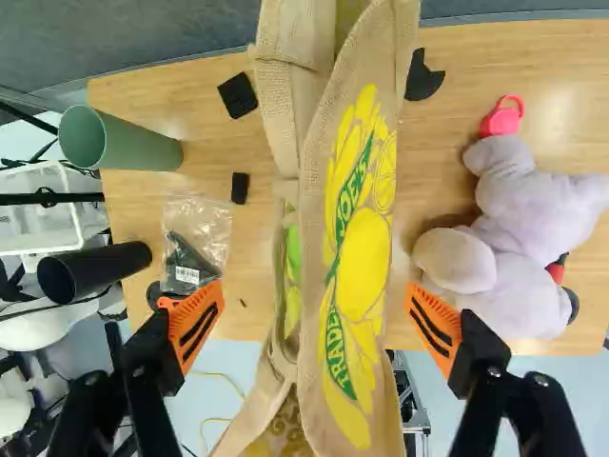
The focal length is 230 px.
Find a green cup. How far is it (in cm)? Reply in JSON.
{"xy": [118, 140], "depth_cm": 31.7}
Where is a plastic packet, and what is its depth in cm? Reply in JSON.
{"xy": [198, 244], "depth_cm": 48.8}
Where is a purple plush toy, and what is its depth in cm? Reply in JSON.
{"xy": [533, 224], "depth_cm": 28.4}
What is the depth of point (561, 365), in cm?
110.0
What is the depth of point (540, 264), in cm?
28.3
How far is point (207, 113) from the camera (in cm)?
43.5
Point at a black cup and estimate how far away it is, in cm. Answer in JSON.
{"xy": [93, 270], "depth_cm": 38.5}
